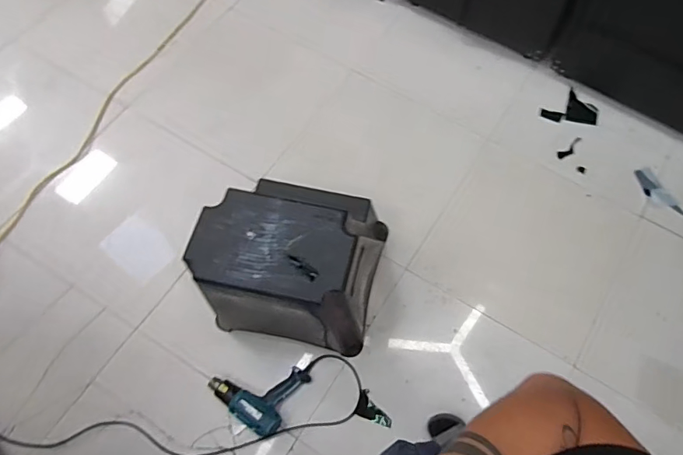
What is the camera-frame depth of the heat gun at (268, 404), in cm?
131.8
